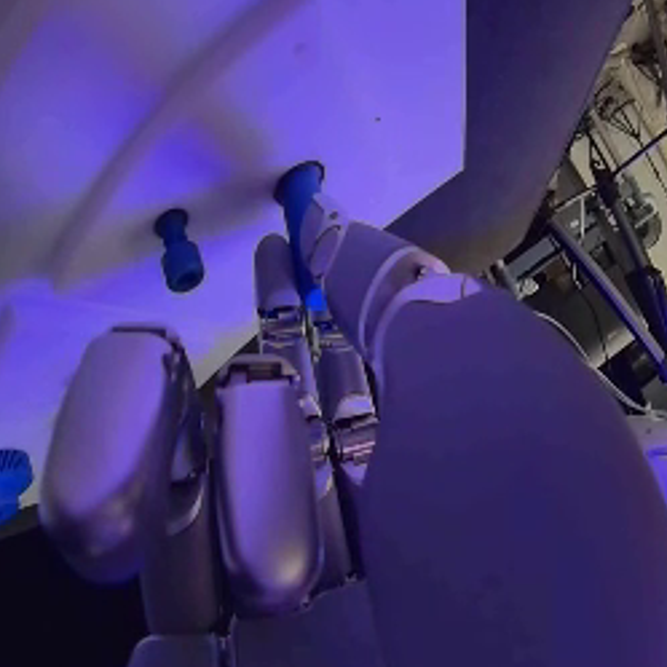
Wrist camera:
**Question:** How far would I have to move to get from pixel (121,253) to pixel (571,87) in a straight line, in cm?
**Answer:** Best guess: 27.4 centimetres.

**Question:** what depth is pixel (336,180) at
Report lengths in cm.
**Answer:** 16.3 centimetres.

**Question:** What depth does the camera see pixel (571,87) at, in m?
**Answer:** The camera is 0.194 metres from pixel (571,87).

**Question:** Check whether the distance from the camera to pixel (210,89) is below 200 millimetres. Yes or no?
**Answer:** yes

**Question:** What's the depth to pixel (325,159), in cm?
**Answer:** Looks like 14.6 centimetres.

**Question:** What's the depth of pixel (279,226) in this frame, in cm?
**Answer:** Roughly 16.5 centimetres.

